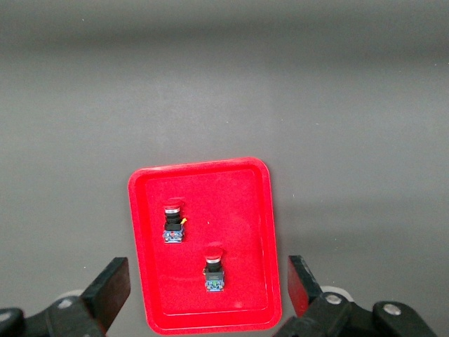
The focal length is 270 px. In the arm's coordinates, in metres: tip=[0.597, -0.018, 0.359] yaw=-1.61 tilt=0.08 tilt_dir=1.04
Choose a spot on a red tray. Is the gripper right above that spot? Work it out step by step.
Red tray: at (225, 194)
Going straight down, the gripper lands at: (234, 194)
Error right in the picture ≈ -0.018 m
Error up in the picture ≈ -0.001 m
Picture right, in the arm's axes = (cos(yaw), sin(yaw)) = (cos(-1.61), sin(-1.61)) = (-0.039, -0.999)
Picture up, in the arm's axes = (-sin(yaw), cos(yaw)) = (0.999, -0.039)
Move = error right × picture right + error up × picture up = -0.018 × (-0.039, -0.999) + (-0.001) × (0.999, -0.039) = (0.000, 0.018) m
Target = tip + move = (0.597, -0.018) + (0.000, 0.018) = (0.597, 0.000) m
Length of the move = √(0.000² + 0.018²) = 0.018 m
Lined up (within 0.02 m)? 0.018 < 0.02, so yes
